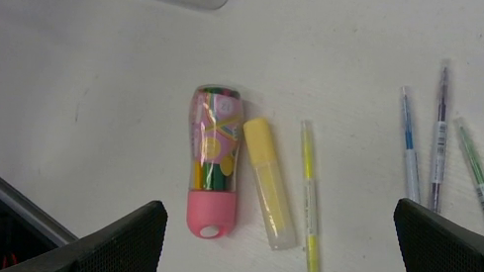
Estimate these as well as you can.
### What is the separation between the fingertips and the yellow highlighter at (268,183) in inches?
Approximately 7.4 inches.

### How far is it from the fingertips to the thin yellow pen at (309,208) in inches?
Approximately 7.2 inches.

